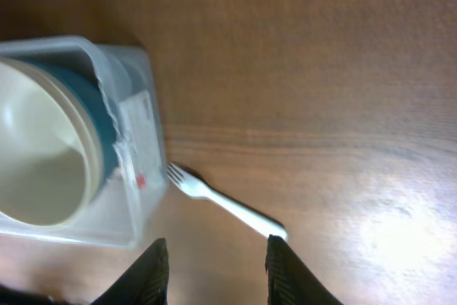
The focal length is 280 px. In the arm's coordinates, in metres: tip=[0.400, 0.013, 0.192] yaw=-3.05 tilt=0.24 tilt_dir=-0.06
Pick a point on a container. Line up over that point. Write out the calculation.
Container: pixel (113, 64)
Going straight down, the gripper lands at: (259, 111)
Error right in the picture ~ -0.104 m
Error up in the picture ~ 0.050 m
Picture right, in the arm's axes = (cos(yaw), sin(yaw)) = (cos(-3.05), sin(-3.05)) = (-0.996, -0.091)
Picture up, in the arm's axes = (-sin(yaw), cos(yaw)) = (0.091, -0.996)
Move = error right * picture right + error up * picture up = -0.104 * (-0.996, -0.091) + 0.050 * (0.091, -0.996) = (0.108, -0.040) m
Target = tip + move = (0.400, 0.013) + (0.108, -0.040) = (0.508, -0.027) m
Distance to move = sqrt(0.108**2 + (-0.040)**2) = 0.115 m
Lined up before the move (within 0.02 m)? 0.115 >= 0.02, so no
